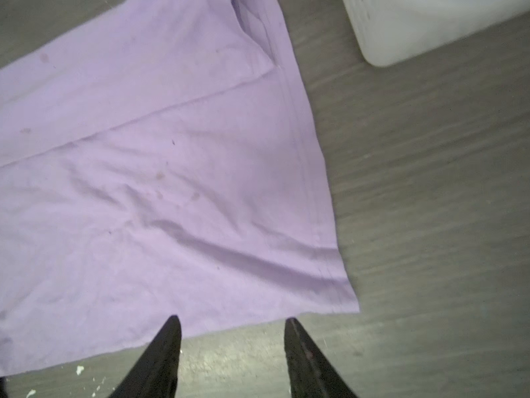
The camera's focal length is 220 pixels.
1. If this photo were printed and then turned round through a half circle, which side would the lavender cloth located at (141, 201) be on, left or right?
right
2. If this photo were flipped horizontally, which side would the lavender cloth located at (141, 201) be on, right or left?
right
